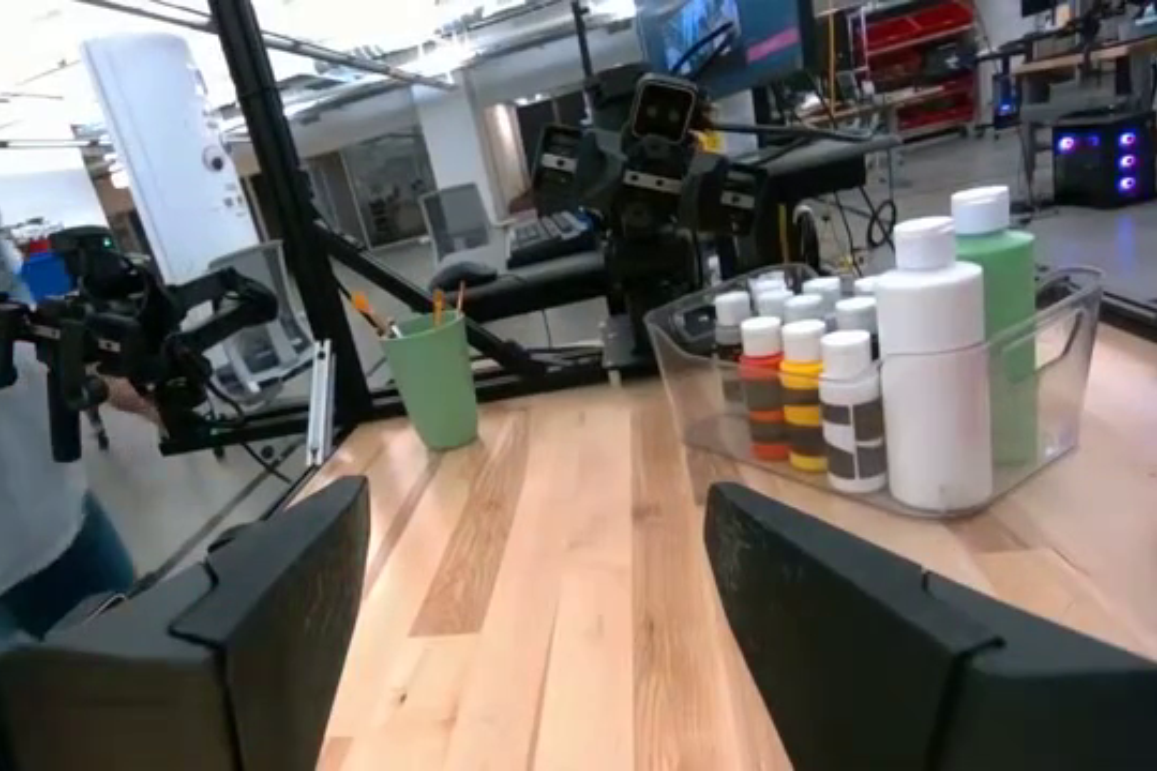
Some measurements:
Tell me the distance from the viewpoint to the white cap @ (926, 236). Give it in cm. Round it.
36

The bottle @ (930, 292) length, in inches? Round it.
6

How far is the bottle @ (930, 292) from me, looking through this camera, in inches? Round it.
14

